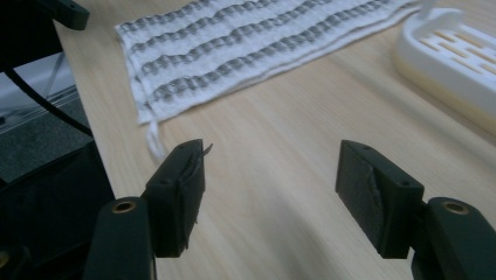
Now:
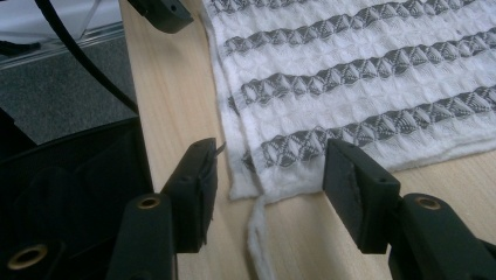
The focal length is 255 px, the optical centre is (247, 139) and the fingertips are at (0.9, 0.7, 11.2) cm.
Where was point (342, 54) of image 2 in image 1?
[204, 38]
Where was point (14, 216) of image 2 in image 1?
out of view
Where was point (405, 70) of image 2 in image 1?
[241, 38]
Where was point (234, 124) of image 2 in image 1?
[138, 87]
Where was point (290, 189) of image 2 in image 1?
[173, 111]
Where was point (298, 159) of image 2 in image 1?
[174, 93]
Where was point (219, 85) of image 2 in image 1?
[129, 71]
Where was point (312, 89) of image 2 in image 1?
[185, 60]
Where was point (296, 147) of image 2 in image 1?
[172, 88]
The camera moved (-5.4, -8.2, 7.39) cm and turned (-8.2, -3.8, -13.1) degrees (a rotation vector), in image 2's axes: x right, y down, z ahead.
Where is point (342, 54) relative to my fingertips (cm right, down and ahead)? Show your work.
Match in image 1: (204, 38)
Lens distortion: small
With the camera's turn undone = (204, 38) rotated by (8.2, 3.8, 13.1) degrees = (248, -12)
Shift in x = 248 - 342 = -94 px
Pixels from centre = 248 - 247 = 1 px
Depth = (focal length * move right - pixels from centre * move ahead) / shift = (255 * (-5.4) - 1 * 7.39) / (-94) = (-1377 - 7.39) / (-94) = -1384.39 / (-94) = 14.7 cm
Right of the camera = (x - centre x) * depth / focal length = (342 - 247) * 14.7 / 255 = 5.5 cm
Down from the camera = (y - centre y) * depth / focal length = (54 - 139) * 14.7 / 255 = -4.9 cm
Offset = (right, down, depth) - fingertips = (5.5, -4.9, 14.7) - (0.9, 0.7, 11.2) = (4.6, -5.6, 3.5) cm
Would closing now pinch that exact spot? no
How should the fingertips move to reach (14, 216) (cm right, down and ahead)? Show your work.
Match in image 1: out of view, so can't triangulate
Estimated depth ~ 23.4 cm
Right of the camera ~ -21.6 cm
Down from the camera ~ 7.1 cm
Offset = (right, down, depth) - fingertips = (-21.6, 7.1, 23.4) - (0.9, 0.7, 11.2) = (-22.5, 6.4, 12.2) cm
Would closing now pinch that exact spot? no
